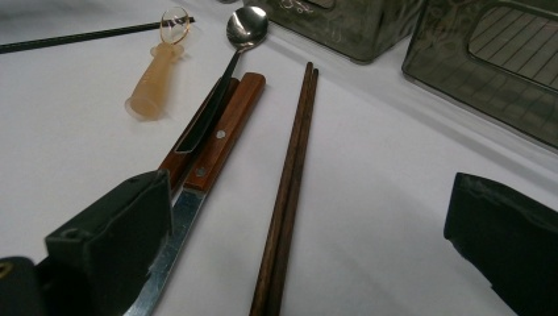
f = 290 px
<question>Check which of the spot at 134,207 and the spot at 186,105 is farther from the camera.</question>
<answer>The spot at 186,105.</answer>
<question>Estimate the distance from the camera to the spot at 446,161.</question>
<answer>About 158 mm.</answer>
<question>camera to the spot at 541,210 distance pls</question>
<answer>About 63 mm.</answer>
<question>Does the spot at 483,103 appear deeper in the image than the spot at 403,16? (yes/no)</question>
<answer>No.</answer>
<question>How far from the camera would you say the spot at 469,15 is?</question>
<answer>About 154 mm.</answer>
